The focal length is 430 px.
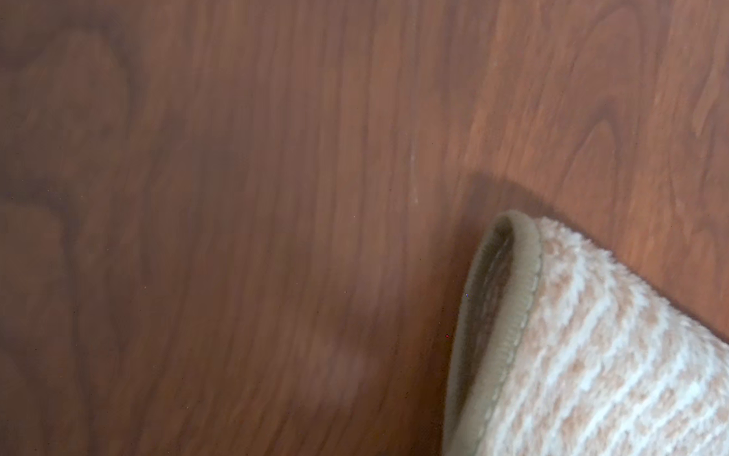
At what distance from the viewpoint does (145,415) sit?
0.098 metres

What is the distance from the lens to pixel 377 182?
0.114 meters

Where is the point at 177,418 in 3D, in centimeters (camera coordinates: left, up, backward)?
(4.0, -3.9, -9.9)

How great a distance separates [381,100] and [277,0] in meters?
0.030

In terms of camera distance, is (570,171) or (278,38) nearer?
(278,38)

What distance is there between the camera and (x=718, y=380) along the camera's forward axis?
5.20 inches

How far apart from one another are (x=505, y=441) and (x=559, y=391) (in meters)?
0.020

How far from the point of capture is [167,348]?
0.326 ft

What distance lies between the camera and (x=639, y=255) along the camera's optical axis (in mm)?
138

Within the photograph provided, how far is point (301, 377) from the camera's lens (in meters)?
0.106

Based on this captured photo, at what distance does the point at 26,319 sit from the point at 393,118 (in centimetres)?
8.7

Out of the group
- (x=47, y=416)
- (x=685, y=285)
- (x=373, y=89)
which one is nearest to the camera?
(x=47, y=416)

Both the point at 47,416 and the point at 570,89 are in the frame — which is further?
the point at 570,89

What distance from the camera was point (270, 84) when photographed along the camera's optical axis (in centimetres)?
10.8

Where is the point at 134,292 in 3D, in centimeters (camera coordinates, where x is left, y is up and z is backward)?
(4.7, -1.3, -9.9)

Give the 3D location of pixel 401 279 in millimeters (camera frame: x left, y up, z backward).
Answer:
(-10, -13, -114)

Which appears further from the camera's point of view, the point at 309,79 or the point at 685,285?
the point at 685,285

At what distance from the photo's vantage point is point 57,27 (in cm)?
9.8

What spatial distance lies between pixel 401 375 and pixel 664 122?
0.124 meters

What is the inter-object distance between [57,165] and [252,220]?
3.6 centimetres

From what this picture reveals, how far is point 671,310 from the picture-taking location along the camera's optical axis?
0.128 meters

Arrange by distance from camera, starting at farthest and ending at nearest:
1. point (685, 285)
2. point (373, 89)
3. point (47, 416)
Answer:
point (685, 285), point (373, 89), point (47, 416)
